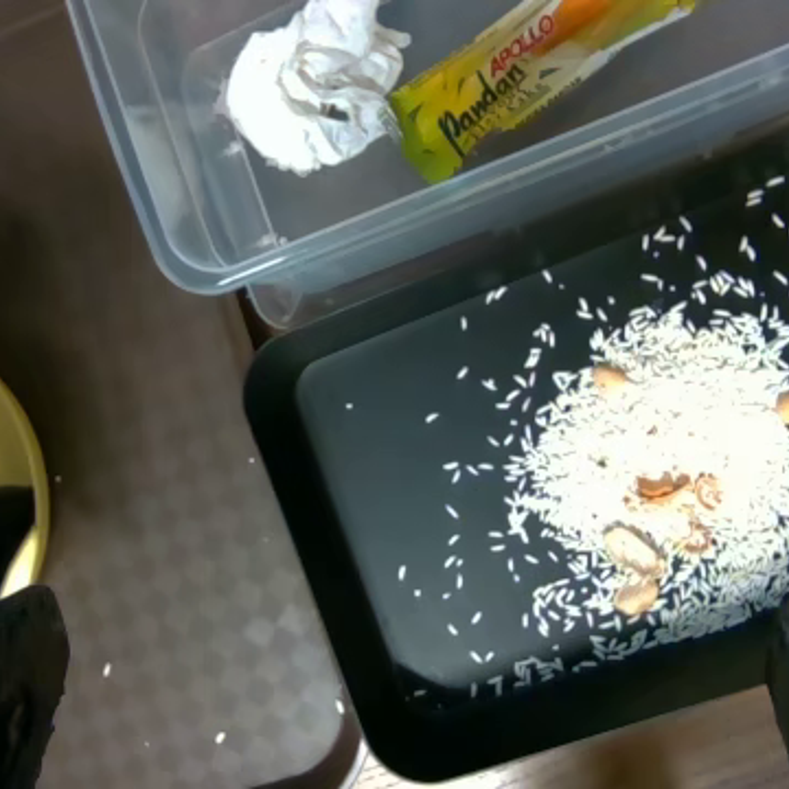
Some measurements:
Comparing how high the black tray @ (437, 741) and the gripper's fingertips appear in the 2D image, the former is lower.
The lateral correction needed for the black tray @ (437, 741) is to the right.
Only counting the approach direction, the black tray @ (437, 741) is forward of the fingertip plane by 0.14 metres.
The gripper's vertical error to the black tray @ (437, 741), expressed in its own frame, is 0.19 metres down.
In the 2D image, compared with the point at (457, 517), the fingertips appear lower.
